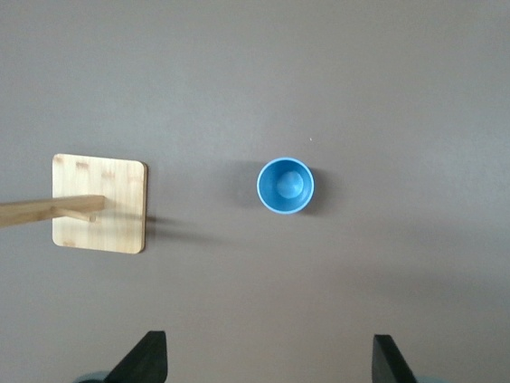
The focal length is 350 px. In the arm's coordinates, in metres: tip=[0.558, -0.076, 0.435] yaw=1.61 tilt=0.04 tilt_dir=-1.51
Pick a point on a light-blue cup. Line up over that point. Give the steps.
Light-blue cup: pixel (284, 180)
Where the gripper would land: (297, 234)
Error right in the picture ≈ -0.019 m
Error up in the picture ≈ 0.092 m
Picture right, in the arm's axes = (cos(yaw), sin(yaw)) = (cos(1.61), sin(1.61)) = (-0.039, 0.999)
Picture up, in the arm's axes = (-sin(yaw), cos(yaw)) = (-0.999, -0.039)
Move = error right × picture right + error up × picture up = -0.019 × (-0.039, 0.999) + 0.092 × (-0.999, -0.039) = (-0.091, -0.023) m
Goal = tip + move = (0.558, -0.076) + (-0.091, -0.023) = (0.467, -0.099) m
Distance to move = √((-0.091)² + (-0.023)²) = 0.094 m
Lined up before moving (within 0.02 m)? 0.094 ≥ 0.02, so no
